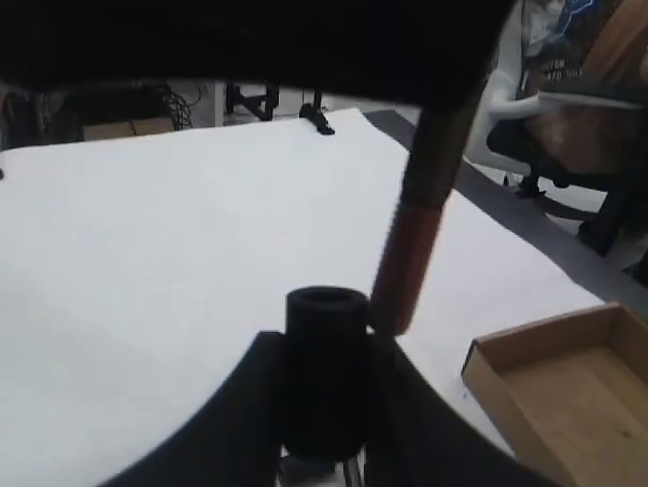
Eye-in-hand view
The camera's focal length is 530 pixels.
How far is it from the point at (292, 305) over to the point at (549, 263) (cm)?
51.0 cm
What's the depth of the point at (549, 263) in this frame (cm)?
55.6 cm
What's the camera depth reading for the point at (564, 331) (cm)?
43.4 cm
So how much further back is the point at (189, 148) than the point at (292, 305), then (cm)?
55.9 cm
closer to camera: the point at (312, 314) or the point at (461, 225)?
the point at (312, 314)
Estimate how far the point at (389, 469) lies from the point at (564, 331) in the physical scene. Use cm.
39.3 cm
